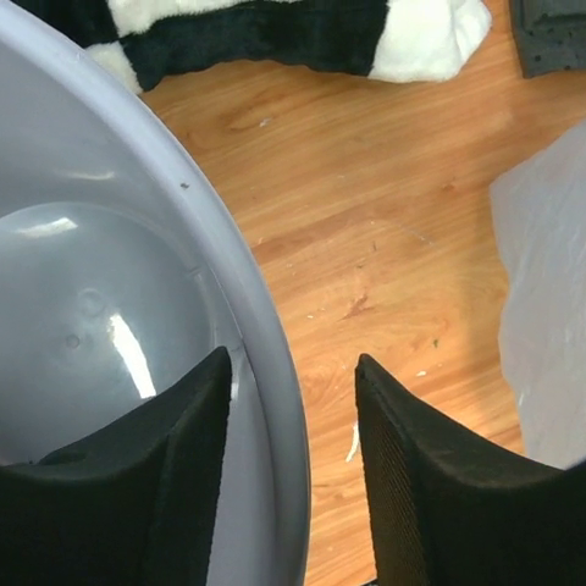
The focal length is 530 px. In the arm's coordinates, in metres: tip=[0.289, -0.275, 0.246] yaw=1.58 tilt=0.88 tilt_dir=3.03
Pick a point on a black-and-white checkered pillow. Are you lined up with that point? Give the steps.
Black-and-white checkered pillow: pixel (399, 42)
Where the gripper would land if lowered vertically: (290, 363)
Offset right in the picture: about 0.079 m
Offset up in the picture: about 0.165 m
Picture right, in the arm's axes = (cos(yaw), sin(yaw)) = (cos(1.58), sin(1.58)) = (-0.009, 1.000)
Picture up, in the arm's axes = (-sin(yaw), cos(yaw)) = (-1.000, -0.009)
Move = offset right * picture right + offset up * picture up = 0.079 * (-0.009, 1.000) + 0.165 * (-1.000, -0.009) = (-0.166, 0.078) m
Goal = tip + move = (0.289, -0.275) + (-0.166, 0.078) = (0.123, -0.197) m
Distance to move = sqrt((-0.166)^2 + 0.078^2) = 0.183 m
Lined up (within 0.02 m)? 0.183 >= 0.02, so no
